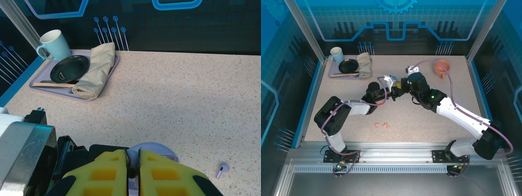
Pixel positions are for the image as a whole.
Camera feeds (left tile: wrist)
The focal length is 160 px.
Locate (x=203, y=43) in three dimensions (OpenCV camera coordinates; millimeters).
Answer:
(228, -176, 498)

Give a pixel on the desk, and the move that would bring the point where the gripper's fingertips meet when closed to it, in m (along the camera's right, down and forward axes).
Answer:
(183, 102), offset (0.138, -0.027, 0.329)

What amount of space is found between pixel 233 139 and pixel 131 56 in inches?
16.02

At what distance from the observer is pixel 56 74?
1.912 ft

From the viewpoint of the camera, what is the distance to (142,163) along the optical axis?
0.236ft

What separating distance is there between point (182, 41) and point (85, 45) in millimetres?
387

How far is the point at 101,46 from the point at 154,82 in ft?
0.82

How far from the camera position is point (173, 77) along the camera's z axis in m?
0.48

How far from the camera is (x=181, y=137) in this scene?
368 mm

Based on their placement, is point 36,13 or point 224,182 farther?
point 36,13

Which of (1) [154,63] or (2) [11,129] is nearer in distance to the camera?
(2) [11,129]

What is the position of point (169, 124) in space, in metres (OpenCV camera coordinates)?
(0.095, 0.061, 0.393)

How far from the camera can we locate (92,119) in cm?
45.1

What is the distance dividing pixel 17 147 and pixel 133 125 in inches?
13.46

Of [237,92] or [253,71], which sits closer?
[237,92]

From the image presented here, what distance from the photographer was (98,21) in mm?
556

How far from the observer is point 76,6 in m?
0.54

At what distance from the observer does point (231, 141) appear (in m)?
0.34
